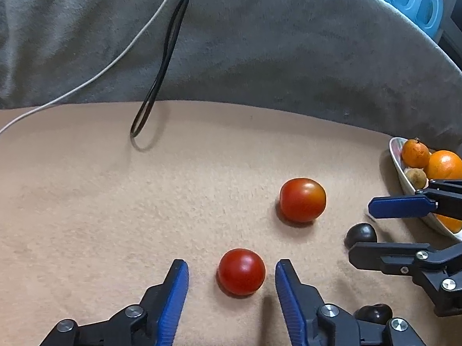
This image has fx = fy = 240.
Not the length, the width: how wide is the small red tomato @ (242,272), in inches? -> 1.0
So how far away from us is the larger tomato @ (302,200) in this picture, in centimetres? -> 15.1
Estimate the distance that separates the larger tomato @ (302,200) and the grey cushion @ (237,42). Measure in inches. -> 6.6
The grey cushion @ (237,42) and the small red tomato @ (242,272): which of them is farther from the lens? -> grey cushion
